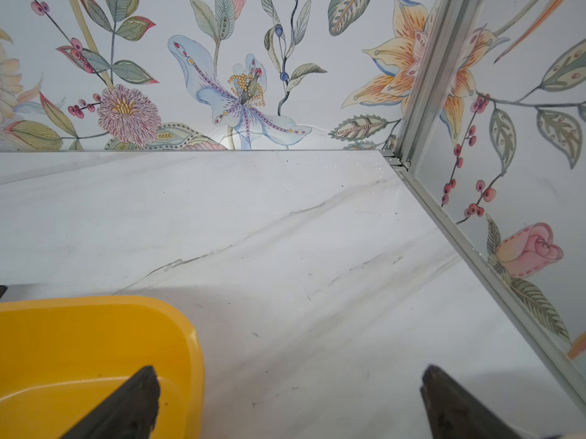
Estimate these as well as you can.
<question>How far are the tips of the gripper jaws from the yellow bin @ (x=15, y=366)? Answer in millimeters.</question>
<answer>The gap is 173 millimeters.</answer>
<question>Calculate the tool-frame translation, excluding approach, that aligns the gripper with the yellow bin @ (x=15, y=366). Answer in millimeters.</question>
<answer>Move the gripper 158 millimeters to the left and 52 millimeters down.</answer>
